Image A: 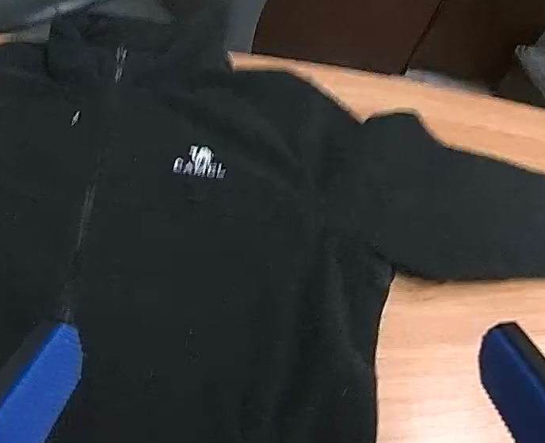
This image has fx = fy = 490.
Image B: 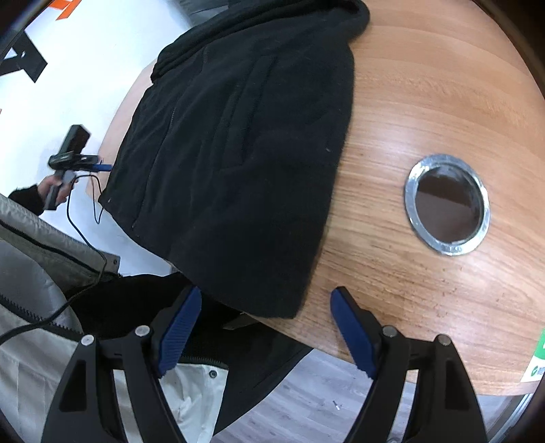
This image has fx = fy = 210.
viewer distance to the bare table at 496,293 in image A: 47 centimeters.
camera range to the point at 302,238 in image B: 13 centimeters.
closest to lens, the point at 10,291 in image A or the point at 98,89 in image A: The point at 10,291 in image A.
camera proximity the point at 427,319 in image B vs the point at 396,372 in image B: The point at 396,372 in image B.
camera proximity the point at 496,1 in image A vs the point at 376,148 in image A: The point at 376,148 in image A.
